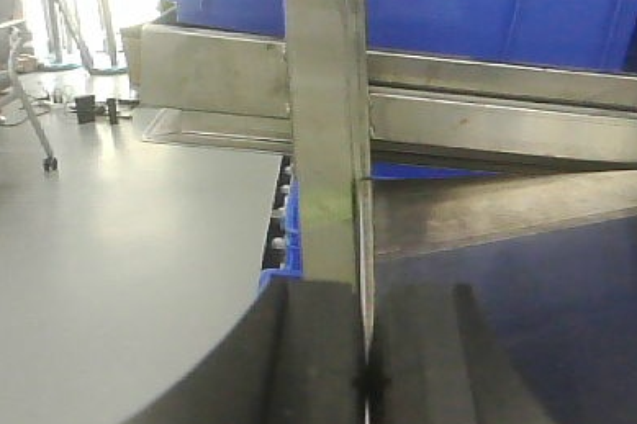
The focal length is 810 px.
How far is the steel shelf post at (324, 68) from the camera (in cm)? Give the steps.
True size ~ 6.1 cm
Opposite edges: (288, 71), (366, 66)
Size in the image = sqrt((366 - 288)**2 + (71 - 66)**2) = 78 px
Depth = focal length * true size / size in the image = 810 * 6.1 / 78 = 63.3 cm
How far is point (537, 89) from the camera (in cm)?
70.2
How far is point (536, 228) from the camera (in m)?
0.563
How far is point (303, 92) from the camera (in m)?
0.632
